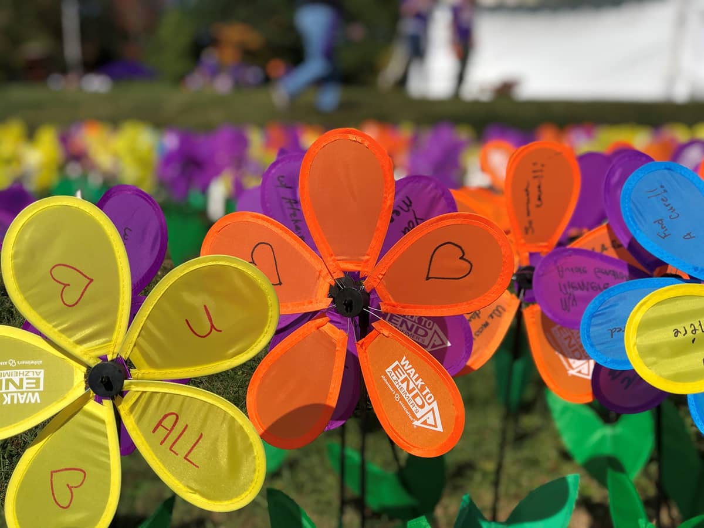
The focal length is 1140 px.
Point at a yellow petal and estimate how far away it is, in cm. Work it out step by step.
Pixel: (202, 320)
Opposite edges: (123, 356), (270, 284)
Size in pixels = sqrt((270 - 123)**2 + (356 - 284)**2) = 164 px
Actual size ~ 13.1 cm
Distance from the camera = focal length * actual size / size in pixels = 1140 * 13.1 / 164 = 91.1 cm
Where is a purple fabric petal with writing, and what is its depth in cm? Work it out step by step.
Pixel: (613, 203)
Opposite edges: (617, 154), (645, 268)
Size in pixels = sqrt((645 - 617)**2 + (268 - 154)**2) = 117 px
Actual size ~ 11.0 cm
Distance from the camera = focal length * actual size / size in pixels = 1140 * 11.0 / 117 = 107.2 cm
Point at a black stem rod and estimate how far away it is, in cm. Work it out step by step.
Pixel: (506, 409)
Opposite edges: (493, 520), (521, 289)
Size in pixels = sqrt((521 - 493)**2 + (520 - 289)**2) = 233 px
Actual size ~ 25.5 cm
Distance from the camera = focal length * actual size / size in pixels = 1140 * 25.5 / 233 = 124.8 cm
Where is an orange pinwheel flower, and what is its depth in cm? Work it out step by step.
Pixel: (345, 286)
Opposite edges: (351, 129), (401, 447)
Size in pixels = sqrt((401 - 351)**2 + (447 - 129)**2) = 322 px
Actual size ~ 27.6 cm
Distance from the camera = focal length * actual size / size in pixels = 1140 * 27.6 / 322 = 97.7 cm
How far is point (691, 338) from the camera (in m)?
0.920
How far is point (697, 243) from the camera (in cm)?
97.6
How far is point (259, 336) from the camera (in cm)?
91.4
